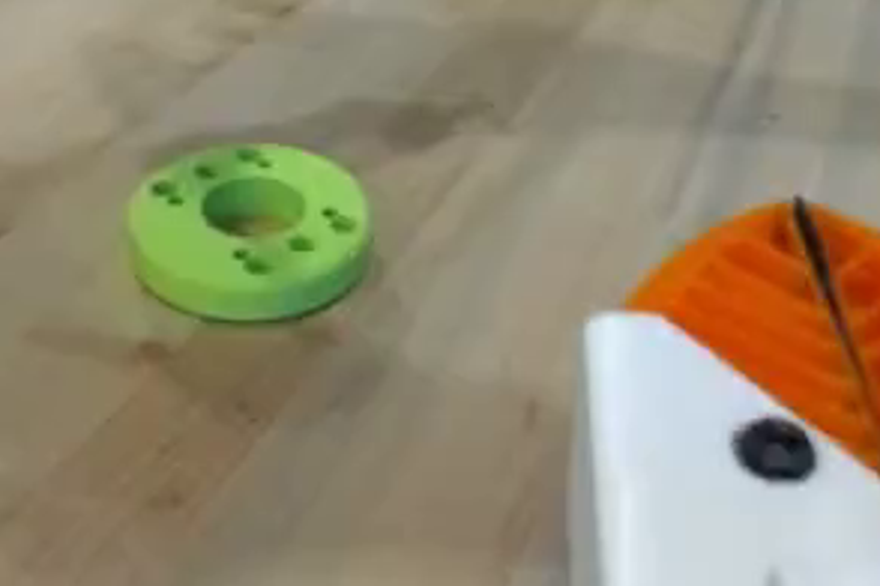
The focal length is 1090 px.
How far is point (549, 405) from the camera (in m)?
0.381
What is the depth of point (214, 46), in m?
0.548
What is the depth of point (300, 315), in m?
0.400
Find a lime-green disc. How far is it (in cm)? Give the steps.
Position in the image: (252, 210)
Edges: (130, 234), (369, 234)
Span in the image = 369 - 130 = 239 px
Actual span ≈ 8.6 cm
Distance = focal length · actual span / span in the image = 1090 · 8.6 / 239 = 39.2 cm
